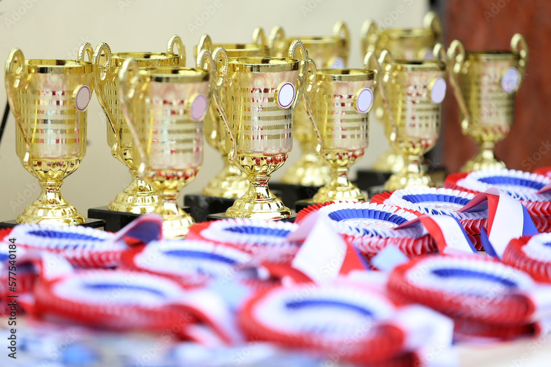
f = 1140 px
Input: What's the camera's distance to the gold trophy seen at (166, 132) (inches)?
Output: Looks like 36.9 inches.
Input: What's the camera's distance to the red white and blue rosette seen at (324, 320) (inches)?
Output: Looks like 29.6 inches.
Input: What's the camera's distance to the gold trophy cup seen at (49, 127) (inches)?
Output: Looks like 39.3 inches.
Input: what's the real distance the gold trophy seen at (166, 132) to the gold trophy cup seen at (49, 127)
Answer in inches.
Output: About 4.9 inches.
